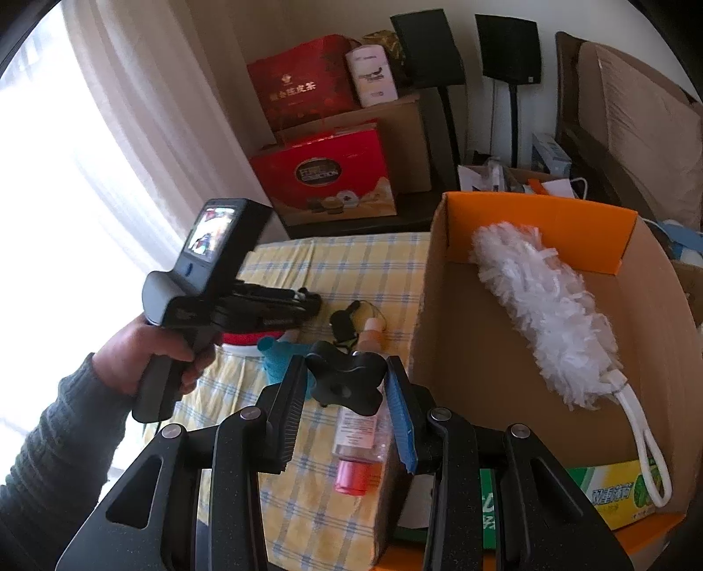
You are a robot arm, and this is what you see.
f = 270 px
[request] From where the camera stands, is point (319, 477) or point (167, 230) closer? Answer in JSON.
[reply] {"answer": "point (319, 477)"}
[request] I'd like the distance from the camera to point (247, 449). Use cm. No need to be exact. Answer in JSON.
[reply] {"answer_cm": 6}
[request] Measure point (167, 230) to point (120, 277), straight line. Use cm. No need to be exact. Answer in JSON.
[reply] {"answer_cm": 15}
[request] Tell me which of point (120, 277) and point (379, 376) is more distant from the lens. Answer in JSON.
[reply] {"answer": "point (120, 277)"}
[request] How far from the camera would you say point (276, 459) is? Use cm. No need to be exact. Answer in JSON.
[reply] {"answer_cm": 7}
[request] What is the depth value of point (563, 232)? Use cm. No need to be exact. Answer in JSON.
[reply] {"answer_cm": 21}
